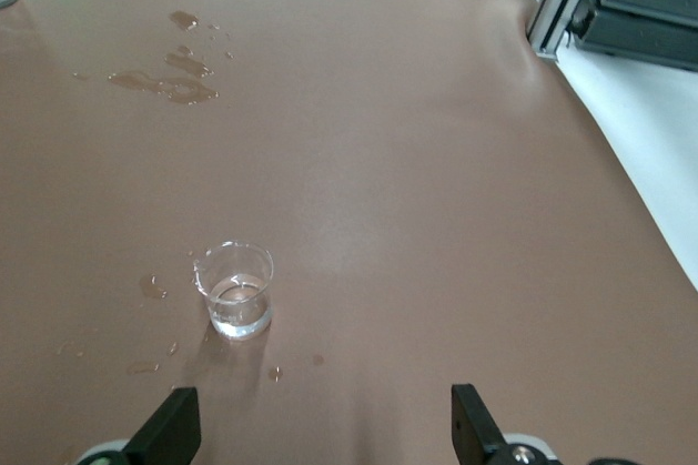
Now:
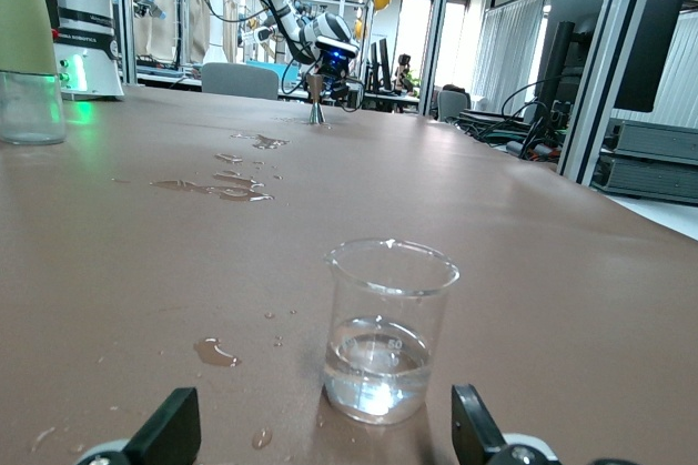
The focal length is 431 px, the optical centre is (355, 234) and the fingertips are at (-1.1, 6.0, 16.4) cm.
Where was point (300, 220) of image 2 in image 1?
[237, 131]
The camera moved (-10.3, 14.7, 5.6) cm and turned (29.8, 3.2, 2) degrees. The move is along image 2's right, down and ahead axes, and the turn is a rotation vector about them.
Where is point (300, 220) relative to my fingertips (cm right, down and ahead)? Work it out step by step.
Same point in image 1: (237, 131)
Lens distortion: small
Corrected for the turn = (237, 131) rotated by (-29.8, -3.2, -2) degrees = (208, 366)
Shift in y = 366 - 220 = 146 px
Pixels from centre = 366 - 234 = 132 px
Depth = (focal length · move down - pixels from centre · move ahead) / shift = (431 · 14.7 - 132 · 5.6) / 146 = (6335.7 - 739.2) / 146 = 5596.5 / 146 = 38.3 cm
Right of the camera = (x - centre x) · depth / focal length = (300 - 355) · 38.3 / 431 = -4.9 cm
Down from the camera = (y - centre y) · depth / focal length = (220 - 234) · 38.3 / 431 = -1.2 cm
Offset = (right, down, depth) - fingertips = (-4.9, -1.2, 38.3) - (-1.1, 6.0, 16.4) = (-3.8, -7.2, 21.9) cm
Between the fingers? no
